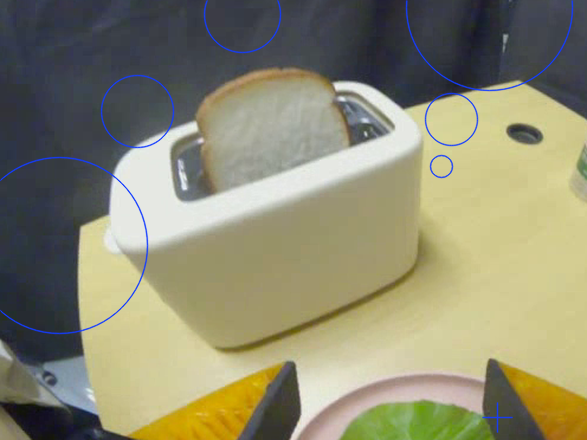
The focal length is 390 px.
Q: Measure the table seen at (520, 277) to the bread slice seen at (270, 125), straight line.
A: Taking depth into account, the table seen at (520, 277) and the bread slice seen at (270, 125) are 11.1 inches apart.
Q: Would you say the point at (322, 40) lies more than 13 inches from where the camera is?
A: yes
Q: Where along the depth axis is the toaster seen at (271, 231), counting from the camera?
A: The z-distance from the camera to the toaster seen at (271, 231) is 9.1 inches.
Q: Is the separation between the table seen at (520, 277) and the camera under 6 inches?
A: no
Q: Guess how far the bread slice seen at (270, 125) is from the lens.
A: Relative to the camera, the bread slice seen at (270, 125) sits at a depth of 9.1 inches.
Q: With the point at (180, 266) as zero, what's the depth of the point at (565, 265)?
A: With the point at (180, 266) set to zero depth, the point at (565, 265) sits at 3.6 inches.
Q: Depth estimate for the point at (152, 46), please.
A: The range from the camera to the point at (152, 46) is 21.1 inches.
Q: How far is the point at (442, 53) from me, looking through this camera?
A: Seen from the camera, the point at (442, 53) lies at a depth of 25.7 inches.
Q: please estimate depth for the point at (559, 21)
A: From the viewpoint of this photo, the point at (559, 21) is 18.6 inches away.
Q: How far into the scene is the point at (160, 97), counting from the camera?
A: Looking through the camera, the point at (160, 97) is about 23.8 inches away.
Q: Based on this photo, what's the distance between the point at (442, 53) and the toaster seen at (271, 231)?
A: The actual distance between the point at (442, 53) and the toaster seen at (271, 231) is close to 25.1 inches.
